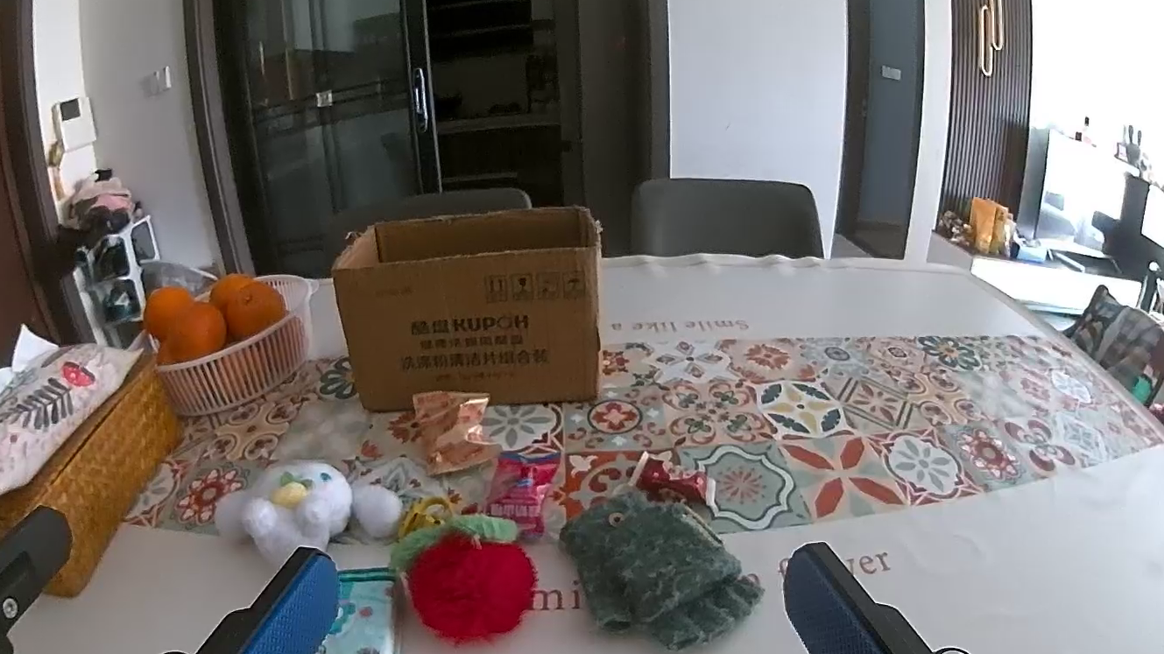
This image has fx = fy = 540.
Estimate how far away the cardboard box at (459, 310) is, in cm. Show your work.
True size ≈ 22.5 cm
Endpoints: (340, 317), (598, 302)
Size in the image = √((598 - 340)² + (317 - 302)²) = 258 px
Depth = focal length × true size / size in the image = 540 × 22.5 / 258 = 47.1 cm
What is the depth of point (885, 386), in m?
0.501
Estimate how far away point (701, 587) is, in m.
0.295
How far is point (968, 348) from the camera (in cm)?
56.5
